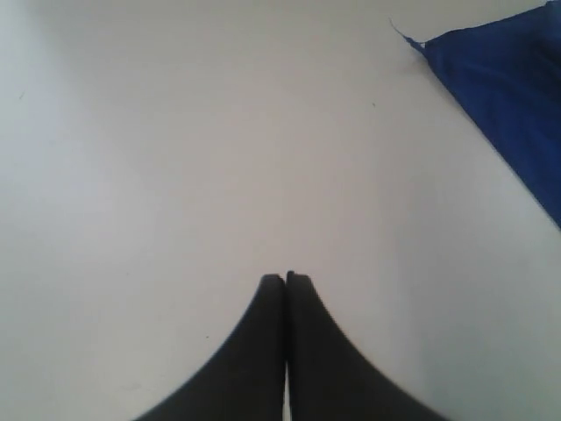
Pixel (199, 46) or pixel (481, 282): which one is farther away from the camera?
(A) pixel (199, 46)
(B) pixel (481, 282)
A
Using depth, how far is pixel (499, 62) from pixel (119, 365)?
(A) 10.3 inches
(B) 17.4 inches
B
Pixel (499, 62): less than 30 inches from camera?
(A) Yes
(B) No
A
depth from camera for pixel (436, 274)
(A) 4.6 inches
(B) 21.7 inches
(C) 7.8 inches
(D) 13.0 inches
D
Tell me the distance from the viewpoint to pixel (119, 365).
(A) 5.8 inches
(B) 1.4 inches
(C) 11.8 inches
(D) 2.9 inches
C
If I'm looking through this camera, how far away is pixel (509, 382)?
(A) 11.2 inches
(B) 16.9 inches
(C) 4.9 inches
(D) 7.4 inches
A
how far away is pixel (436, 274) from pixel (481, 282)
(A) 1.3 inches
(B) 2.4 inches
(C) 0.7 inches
A
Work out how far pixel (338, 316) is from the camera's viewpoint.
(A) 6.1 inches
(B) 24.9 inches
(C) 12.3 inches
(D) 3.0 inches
C
